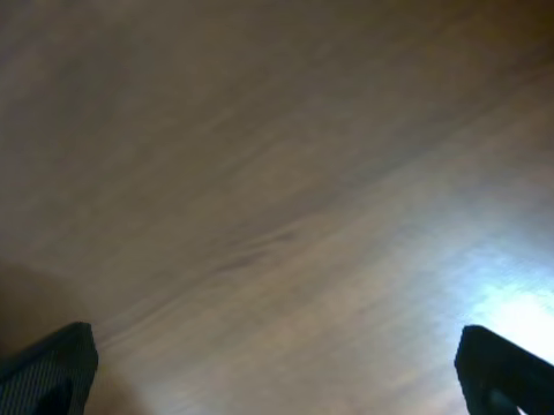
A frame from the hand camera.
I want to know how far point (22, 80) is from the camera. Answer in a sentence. It's roughly 38.3 centimeters from the lens.
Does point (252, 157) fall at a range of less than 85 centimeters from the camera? Yep
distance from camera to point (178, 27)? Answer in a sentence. Point (178, 27) sits about 36.7 centimeters away.
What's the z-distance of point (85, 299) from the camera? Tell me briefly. 39.8 centimeters.
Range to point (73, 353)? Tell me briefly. 8.5 centimeters.
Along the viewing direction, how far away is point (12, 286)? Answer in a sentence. It's roughly 40.2 centimeters from the lens.
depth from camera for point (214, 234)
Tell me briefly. 38.2 centimeters, roughly.
